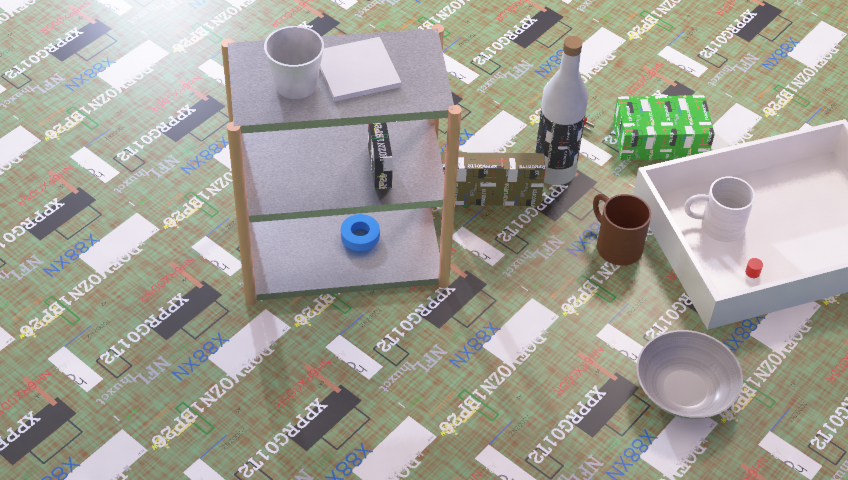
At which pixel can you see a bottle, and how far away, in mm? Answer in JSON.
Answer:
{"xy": [563, 116], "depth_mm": 2428}

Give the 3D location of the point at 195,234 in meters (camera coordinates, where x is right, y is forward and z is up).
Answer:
(-0.385, 2.461, 0.009)

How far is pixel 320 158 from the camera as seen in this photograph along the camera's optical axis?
2295 mm

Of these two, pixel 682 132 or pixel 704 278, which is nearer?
pixel 704 278

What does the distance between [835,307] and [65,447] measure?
4.098ft

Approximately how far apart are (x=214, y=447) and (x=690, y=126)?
101.0 centimetres

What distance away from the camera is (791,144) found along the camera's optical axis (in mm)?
2567

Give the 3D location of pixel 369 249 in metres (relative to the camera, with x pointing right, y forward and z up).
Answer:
(-0.091, 2.431, -0.016)

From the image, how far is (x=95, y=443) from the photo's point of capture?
219.3 centimetres

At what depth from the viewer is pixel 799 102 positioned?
270.9 cm

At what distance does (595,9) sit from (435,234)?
677 mm

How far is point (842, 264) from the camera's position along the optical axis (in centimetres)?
236.4

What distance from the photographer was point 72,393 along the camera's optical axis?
2.249 metres

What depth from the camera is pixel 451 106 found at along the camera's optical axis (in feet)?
6.898

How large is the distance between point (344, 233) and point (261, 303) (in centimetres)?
18.3

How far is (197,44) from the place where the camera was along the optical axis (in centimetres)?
276.1

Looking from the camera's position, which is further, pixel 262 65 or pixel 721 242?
pixel 721 242

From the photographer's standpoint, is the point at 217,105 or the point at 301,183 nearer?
the point at 301,183
